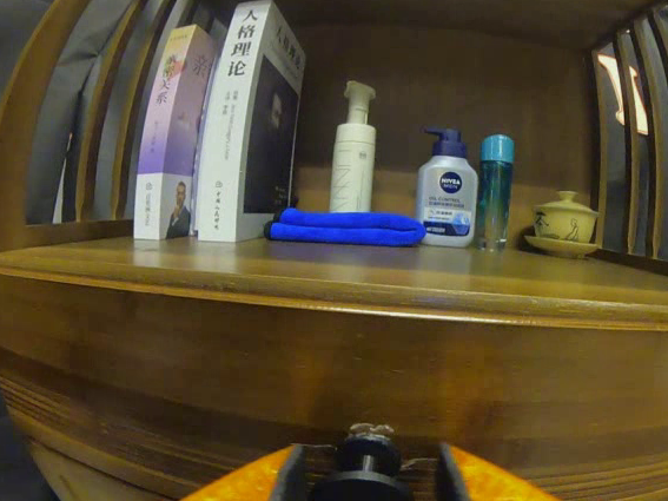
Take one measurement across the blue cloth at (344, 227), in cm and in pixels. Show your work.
True size: about 13.4 cm
Edges: (270, 224), (424, 231)
Apparent size = sqrt((424 - 270)^2 + (231 - 224)^2) = 154 px
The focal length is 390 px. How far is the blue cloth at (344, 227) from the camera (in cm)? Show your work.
Distance = focal length * true size / apparent size = 390 * 13.4 / 154 = 33.9 cm
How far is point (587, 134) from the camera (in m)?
0.442
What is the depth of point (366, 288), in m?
0.151
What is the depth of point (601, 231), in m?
0.438
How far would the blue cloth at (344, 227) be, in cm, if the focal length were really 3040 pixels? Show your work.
Distance = focal length * true size / apparent size = 3040 * 13.4 / 154 = 264.5 cm
